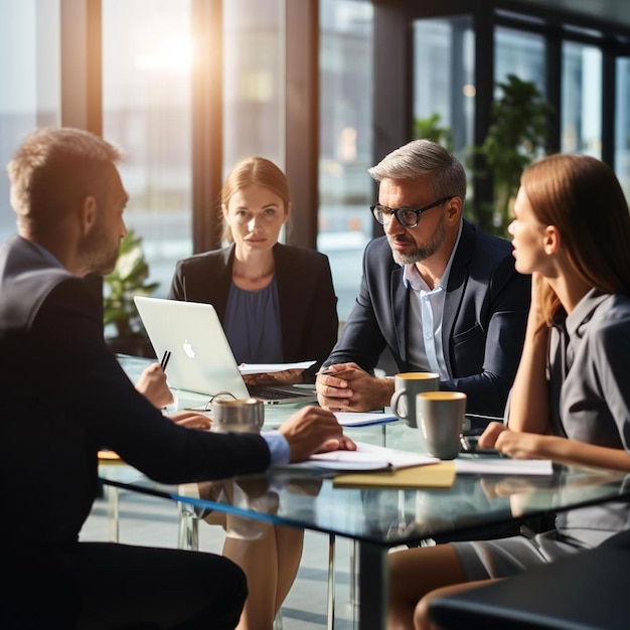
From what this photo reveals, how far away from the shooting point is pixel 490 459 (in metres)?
2.05

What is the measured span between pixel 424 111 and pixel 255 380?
4902 mm

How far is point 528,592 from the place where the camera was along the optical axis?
183cm

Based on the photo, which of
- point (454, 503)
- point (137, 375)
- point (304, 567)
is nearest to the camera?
point (454, 503)

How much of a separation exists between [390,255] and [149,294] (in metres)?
2.31

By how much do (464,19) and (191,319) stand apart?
583 cm

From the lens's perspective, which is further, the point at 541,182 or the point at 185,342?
the point at 185,342

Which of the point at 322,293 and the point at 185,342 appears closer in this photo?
the point at 185,342

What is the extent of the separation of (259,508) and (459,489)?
13.6 inches

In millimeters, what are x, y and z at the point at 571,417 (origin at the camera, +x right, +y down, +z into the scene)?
(479, 191, 2072)

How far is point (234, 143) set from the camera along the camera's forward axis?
5766 mm

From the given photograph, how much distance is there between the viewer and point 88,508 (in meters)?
1.88

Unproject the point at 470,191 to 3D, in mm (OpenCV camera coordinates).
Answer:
(1132, -898, 8062)

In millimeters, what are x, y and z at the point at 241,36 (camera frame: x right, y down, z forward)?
(-385, -1448, 5762)

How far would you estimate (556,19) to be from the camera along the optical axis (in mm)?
9547

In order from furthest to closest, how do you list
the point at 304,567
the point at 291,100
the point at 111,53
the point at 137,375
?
the point at 291,100
the point at 111,53
the point at 304,567
the point at 137,375

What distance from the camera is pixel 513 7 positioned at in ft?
28.3

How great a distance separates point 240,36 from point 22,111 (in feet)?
4.79

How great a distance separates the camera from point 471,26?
7.98 m

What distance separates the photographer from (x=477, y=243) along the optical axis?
310 cm

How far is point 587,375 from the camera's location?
2.03m

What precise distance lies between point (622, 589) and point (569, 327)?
522mm
